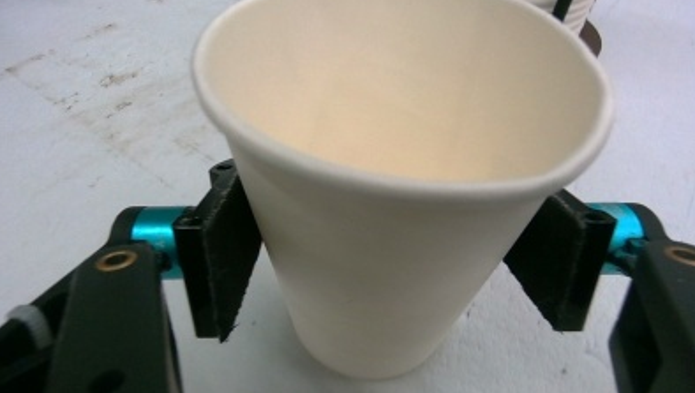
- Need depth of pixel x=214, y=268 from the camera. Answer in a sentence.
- The depth of pixel x=214, y=268 is 76 mm.
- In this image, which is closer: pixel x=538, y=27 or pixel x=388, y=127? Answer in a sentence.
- Depth-wise, of pixel x=538, y=27 and pixel x=388, y=127, the nearer is pixel x=538, y=27.
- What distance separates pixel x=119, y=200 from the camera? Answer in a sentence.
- From the lens, pixel x=119, y=200 is about 168 mm away.
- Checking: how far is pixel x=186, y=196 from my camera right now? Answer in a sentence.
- Looking through the camera, pixel x=186, y=196 is about 169 mm away.
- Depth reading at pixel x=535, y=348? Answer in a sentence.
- Pixel x=535, y=348 appears at a camera distance of 123 mm.
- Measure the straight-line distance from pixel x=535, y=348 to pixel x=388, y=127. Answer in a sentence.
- Taking depth into account, pixel x=535, y=348 and pixel x=388, y=127 are 87 mm apart.
